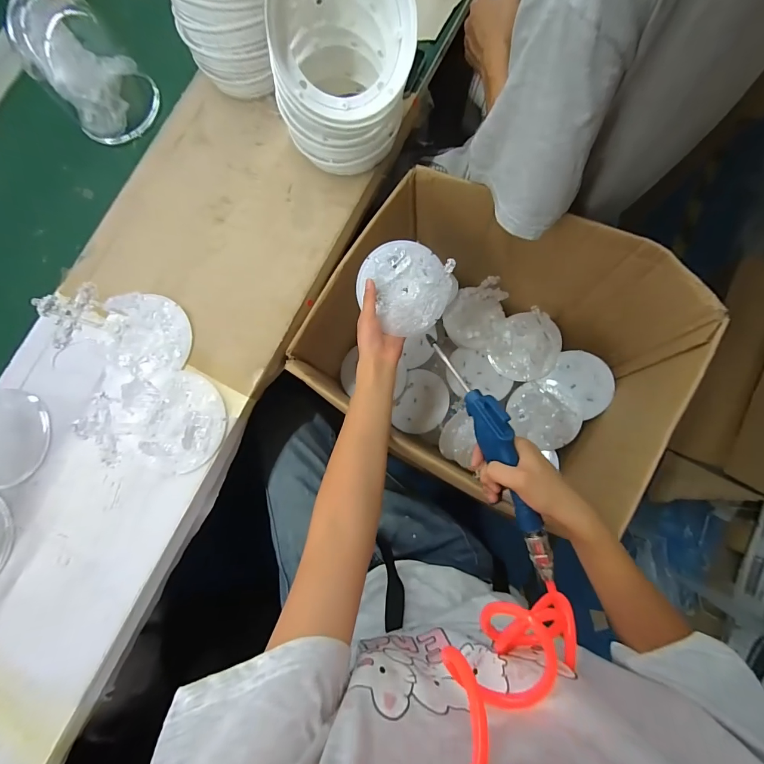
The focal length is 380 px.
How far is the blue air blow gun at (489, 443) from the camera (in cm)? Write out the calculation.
Edge pixels: (429, 334), (546, 583)
True span: about 28.8 cm
Span in pixels = sqrt((546 - 429)^2 + (583 - 334)^2) = 275 px
Depth = focal length * true span / span in pixels = 380 * 28.8 / 275 = 39.8 cm
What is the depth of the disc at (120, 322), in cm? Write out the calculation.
Edge pixels: (35, 309), (193, 332)
True span: about 19.3 cm
Span in pixels = sqrt((193 - 35)^2 + (332 - 309)^2) = 160 px
Depth = focal length * true span / span in pixels = 380 * 19.3 / 160 = 45.8 cm
